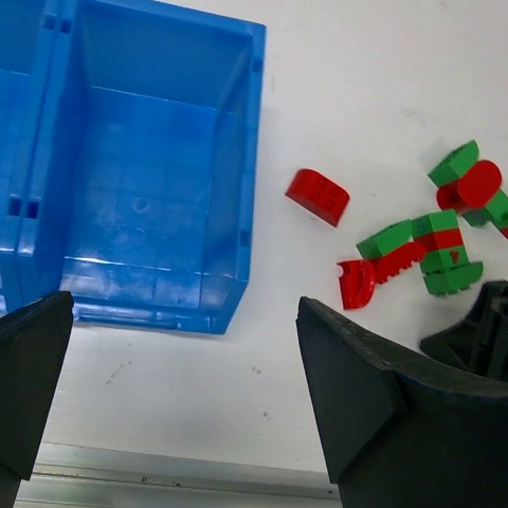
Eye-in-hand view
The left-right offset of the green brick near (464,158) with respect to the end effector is 28.4 centimeters to the right.
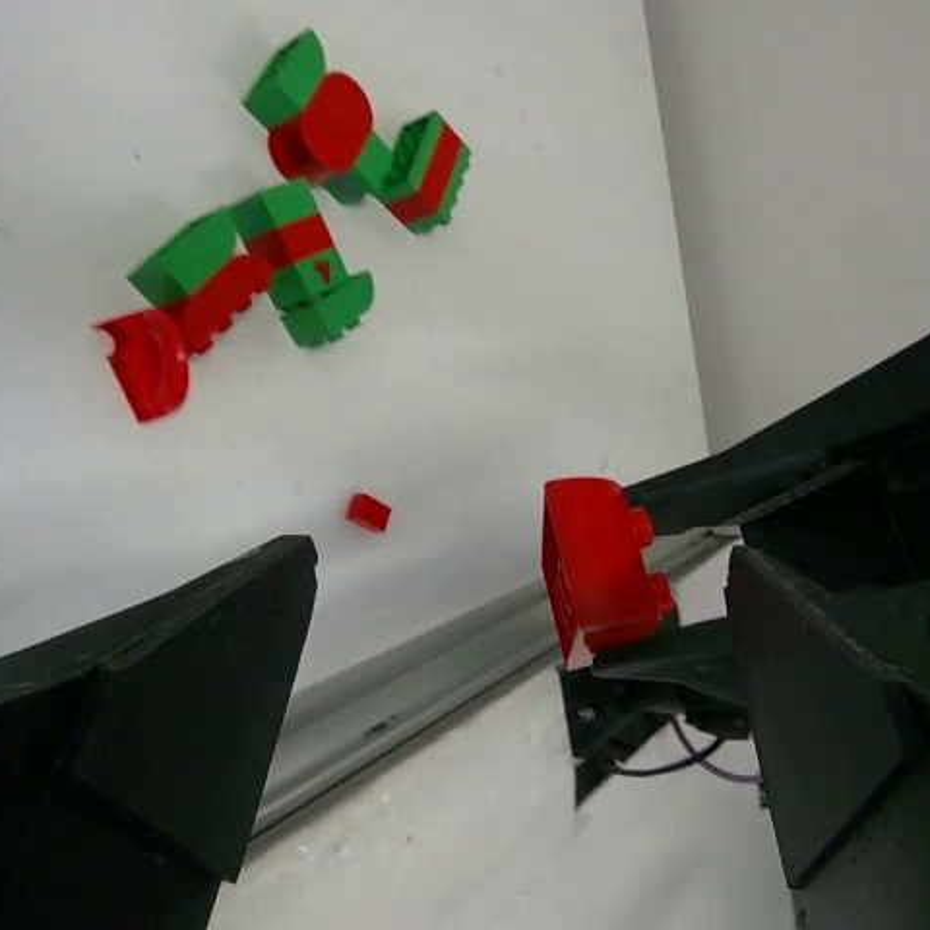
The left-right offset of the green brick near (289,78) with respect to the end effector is 13.3 centimeters to the left.
